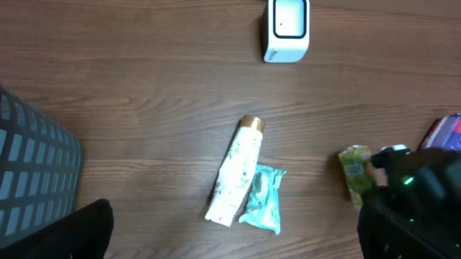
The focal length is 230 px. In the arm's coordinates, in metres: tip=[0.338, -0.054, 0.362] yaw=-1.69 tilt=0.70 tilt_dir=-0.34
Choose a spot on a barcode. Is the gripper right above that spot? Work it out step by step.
Barcode: pixel (354, 169)
Where the gripper would land: (197, 189)
Gap right in the picture ≈ 0.285 m
Gap up in the picture ≈ 0.038 m
Picture right, in the arm's axes = (cos(yaw), sin(yaw)) = (cos(-1.69), sin(-1.69)) = (-0.119, -0.993)
Picture up, in the arm's axes = (-sin(yaw), cos(yaw)) = (0.993, -0.119)
Move = gap right × picture right + gap up × picture up = 0.285 × (-0.119, -0.993) + 0.038 × (0.993, -0.119) = (0.004, -0.288) m
Target = tip + move = (0.338, -0.054) + (0.004, -0.288) = (0.342, -0.342) m
Distance to move = √(0.004² + (-0.288)²) = 0.288 m
Lined up (within 0.02 m)? 0.288 ≥ 0.02, so no
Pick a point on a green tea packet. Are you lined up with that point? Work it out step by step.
Green tea packet: pixel (261, 216)
Where the gripper would land: (197, 189)
Gap right in the picture ≈ 0.116 m
Gap up in the picture ≈ -0.046 m
Picture right, in the arm's axes = (cos(yaw), sin(yaw)) = (cos(-1.69), sin(-1.69)) = (-0.119, -0.993)
Picture up, in the arm's axes = (-sin(yaw), cos(yaw)) = (0.993, -0.119)
Move = gap right × picture right + gap up × picture up = 0.116 × (-0.119, -0.993) + (-0.046) × (0.993, -0.119) = (-0.059, -0.110) m
Target = tip + move = (0.338, -0.054) + (-0.059, -0.110) = (0.279, -0.164) m
Distance to move = √((-0.059)² + (-0.110)²) = 0.125 m
Lined up (within 0.02 m)? 0.125 ≥ 0.02, so no
